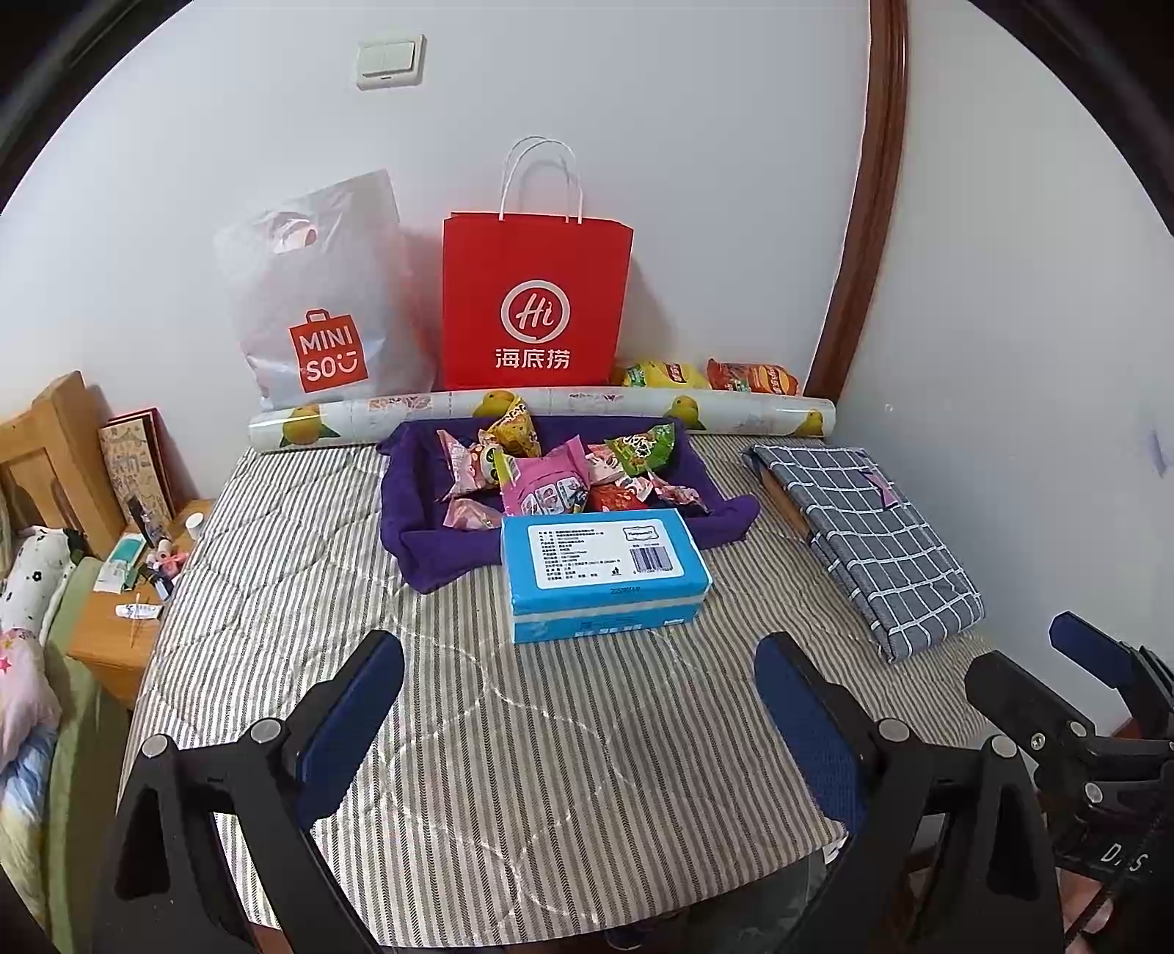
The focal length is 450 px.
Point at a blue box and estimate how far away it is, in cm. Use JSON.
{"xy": [580, 574], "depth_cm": 32.8}
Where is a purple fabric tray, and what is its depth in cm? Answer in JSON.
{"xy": [434, 555], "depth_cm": 36.9}
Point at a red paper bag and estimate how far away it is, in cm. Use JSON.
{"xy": [532, 306], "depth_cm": 50.6}
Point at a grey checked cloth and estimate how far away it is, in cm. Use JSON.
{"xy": [878, 548], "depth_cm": 43.9}
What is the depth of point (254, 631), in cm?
30.5
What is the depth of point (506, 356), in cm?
54.8
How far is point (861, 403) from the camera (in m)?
0.723
